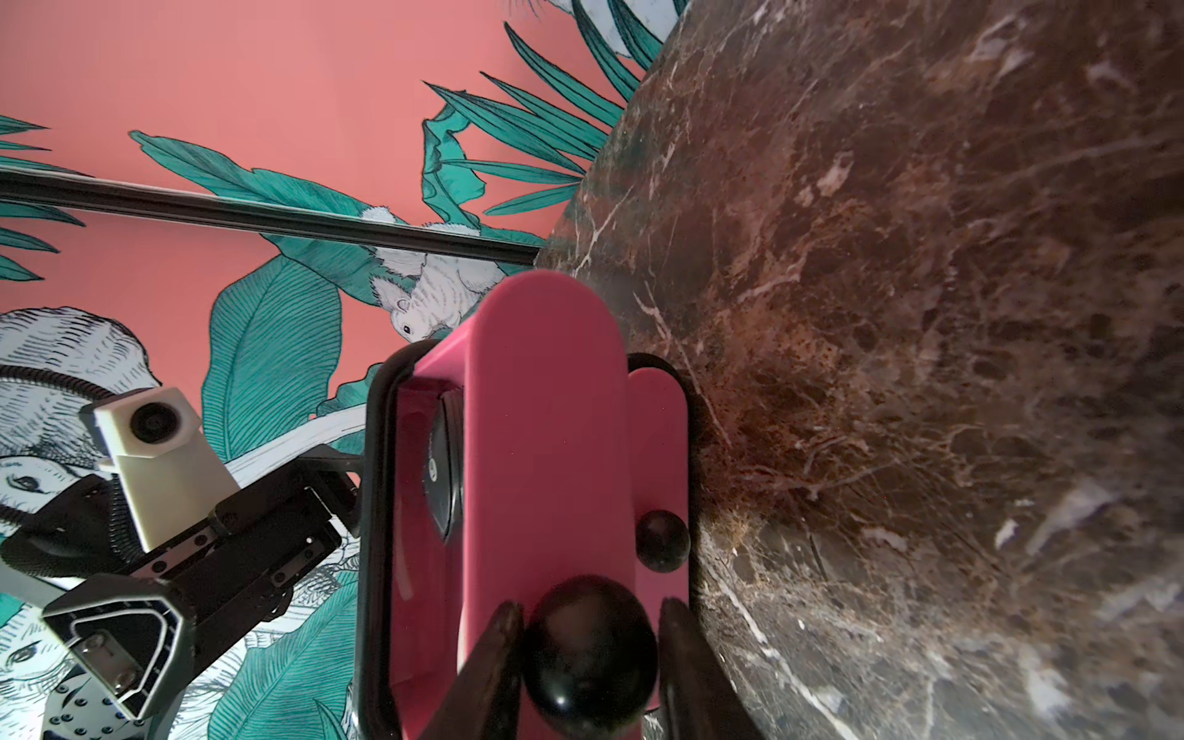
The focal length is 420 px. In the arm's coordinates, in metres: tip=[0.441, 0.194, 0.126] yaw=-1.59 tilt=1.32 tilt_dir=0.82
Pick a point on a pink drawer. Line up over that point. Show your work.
Pink drawer: at (545, 416)
Spot straight below the gripper: (588, 617)
Gap right in the image ~ -0.001 m
Gap up in the image ~ 0.043 m
Image right, in the arm's axes = (cos(yaw), sin(yaw)) = (cos(-1.59), sin(-1.59)) = (-0.019, -1.000)
Image up, in the arm's axes = (-sin(yaw), cos(yaw)) = (1.000, -0.019)
Move = gap right * image right + gap up * image up = -0.001 * (-0.019, -1.000) + 0.043 * (1.000, -0.019) = (0.043, 0.000) m
Target = tip + move = (0.441, 0.194) + (0.043, 0.000) = (0.484, 0.194) m
Length of the move = sqrt(0.043**2 + 0.000**2) = 0.043 m
Already lined up (within 0.02 m)? 0.043 >= 0.02, so no
